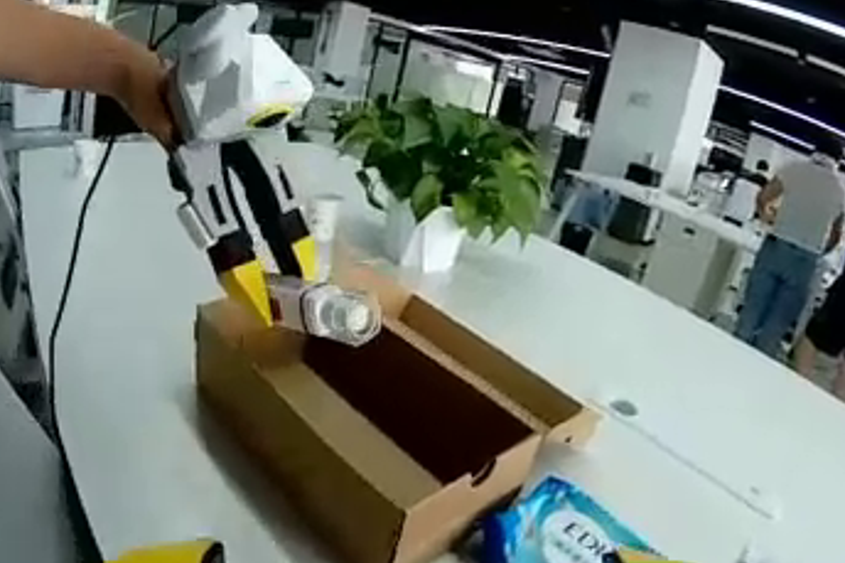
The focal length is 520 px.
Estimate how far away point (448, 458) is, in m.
0.455
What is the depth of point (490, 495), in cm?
36.8
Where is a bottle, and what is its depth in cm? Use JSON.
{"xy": [320, 308], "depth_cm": 30.7}
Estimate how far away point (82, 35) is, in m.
0.267
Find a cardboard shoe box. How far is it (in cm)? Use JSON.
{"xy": [401, 436], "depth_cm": 48.7}
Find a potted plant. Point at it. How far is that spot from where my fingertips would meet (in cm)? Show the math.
Where the fingertips would meet: at (454, 520), depth ≈ 12.8 cm
Potted plant: at (450, 173), depth ≈ 81.3 cm
Ahead = object depth - fingertip depth = 81.3 - 12.8 = 68.5 cm
Right of the fingertips ≈ 5.3 cm
Down from the fingertips ≈ -27.2 cm
Straight-line distance = √(ahead² + right² + down²) = √(68.5² + 5.3² + (-27.2)²) = 73.9 cm
